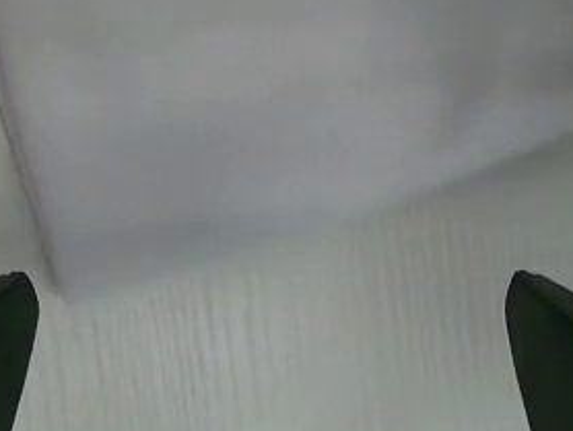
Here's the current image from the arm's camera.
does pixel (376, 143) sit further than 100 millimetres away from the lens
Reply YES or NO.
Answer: YES
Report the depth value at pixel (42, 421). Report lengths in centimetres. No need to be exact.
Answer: 21 centimetres
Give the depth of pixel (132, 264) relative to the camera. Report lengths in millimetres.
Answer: 212 millimetres
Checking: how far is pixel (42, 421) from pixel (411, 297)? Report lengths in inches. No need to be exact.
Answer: 4 inches
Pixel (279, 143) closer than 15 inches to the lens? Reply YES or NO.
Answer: YES
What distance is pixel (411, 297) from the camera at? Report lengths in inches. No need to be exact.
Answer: 10 inches
